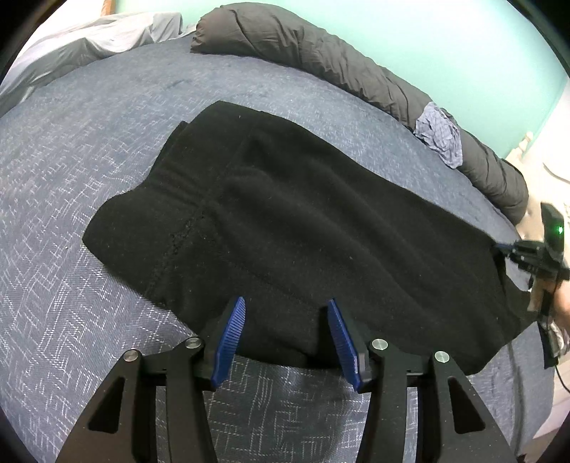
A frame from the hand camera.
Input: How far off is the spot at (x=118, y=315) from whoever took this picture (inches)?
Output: 3.7
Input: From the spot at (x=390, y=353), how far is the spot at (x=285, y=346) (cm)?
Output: 6.7
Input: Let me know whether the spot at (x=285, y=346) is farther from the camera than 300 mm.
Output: no
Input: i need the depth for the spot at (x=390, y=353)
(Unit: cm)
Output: 6.5
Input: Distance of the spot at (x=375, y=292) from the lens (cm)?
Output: 14.6
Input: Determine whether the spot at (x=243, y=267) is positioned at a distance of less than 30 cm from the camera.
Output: yes
